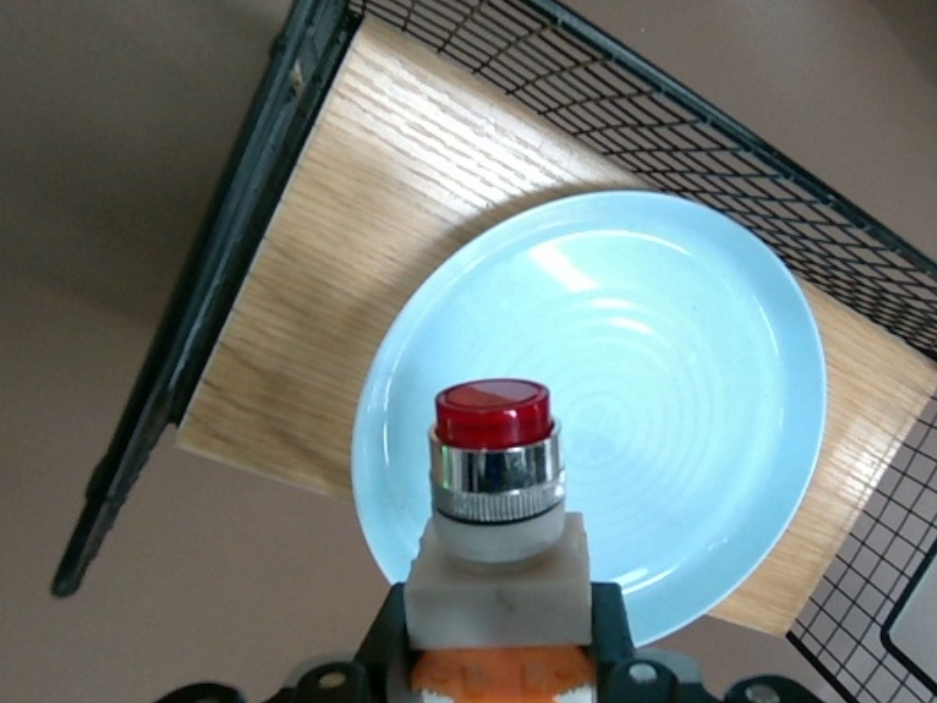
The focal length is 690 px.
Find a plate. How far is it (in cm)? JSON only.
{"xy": [668, 330], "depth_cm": 26.4}
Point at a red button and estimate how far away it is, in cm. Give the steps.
Position in the image: (483, 413)
Edges: (437, 414), (548, 414)
Span in pixels = 548 - 437 = 111 px
True span ≈ 2.1 cm
Depth = focal length × true span / span in pixels = 690 × 2.1 / 111 = 13.1 cm
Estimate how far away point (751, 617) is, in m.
0.331
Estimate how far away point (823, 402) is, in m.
0.274
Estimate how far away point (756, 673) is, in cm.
57.4
